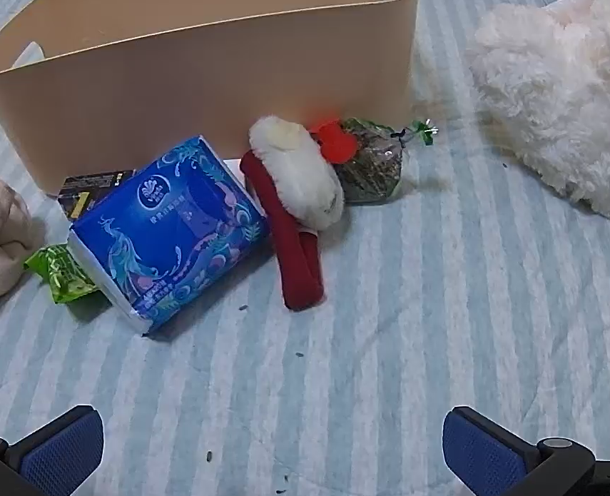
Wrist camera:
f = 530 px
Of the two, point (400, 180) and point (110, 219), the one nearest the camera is point (110, 219).
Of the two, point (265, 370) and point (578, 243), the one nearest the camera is point (265, 370).
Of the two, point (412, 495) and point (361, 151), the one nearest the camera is point (412, 495).
